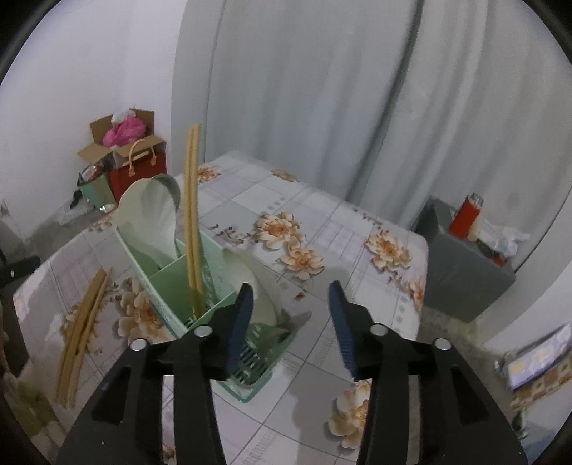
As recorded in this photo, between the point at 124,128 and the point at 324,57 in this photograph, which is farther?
the point at 124,128

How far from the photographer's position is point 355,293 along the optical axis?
33.3 centimetres

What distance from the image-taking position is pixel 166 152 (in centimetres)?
103.5

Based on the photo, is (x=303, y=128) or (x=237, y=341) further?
(x=303, y=128)

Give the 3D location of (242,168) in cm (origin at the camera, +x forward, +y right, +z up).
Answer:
(56.1, -13.4, 17.8)

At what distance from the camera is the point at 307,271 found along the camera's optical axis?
350mm

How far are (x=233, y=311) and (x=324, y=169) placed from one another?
0.969 m

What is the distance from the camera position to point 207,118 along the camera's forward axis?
1107 mm

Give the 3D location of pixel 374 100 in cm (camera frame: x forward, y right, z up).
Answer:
(71.5, 32.9, 53.9)

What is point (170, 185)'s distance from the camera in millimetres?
189

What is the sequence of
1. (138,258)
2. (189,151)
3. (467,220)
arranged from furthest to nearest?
(467,220)
(138,258)
(189,151)

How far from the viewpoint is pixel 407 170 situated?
0.775 m

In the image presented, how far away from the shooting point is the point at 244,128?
3.456 ft

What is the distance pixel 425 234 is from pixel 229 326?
0.961 m

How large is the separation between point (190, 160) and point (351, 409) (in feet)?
1.023

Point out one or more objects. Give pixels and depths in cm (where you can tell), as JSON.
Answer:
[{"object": "red bottle", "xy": [467, 216], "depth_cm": 64.7}, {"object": "grey box", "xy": [461, 275], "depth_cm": 73.6}, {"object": "white ladle", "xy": [254, 286]}, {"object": "caddy", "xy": [172, 283], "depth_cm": 17.8}, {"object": "loose chopsticks", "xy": [78, 325]}, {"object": "white spoon", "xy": [150, 218], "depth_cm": 18.4}]

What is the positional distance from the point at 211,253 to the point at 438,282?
0.972m

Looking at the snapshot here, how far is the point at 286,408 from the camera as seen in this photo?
18.9 cm
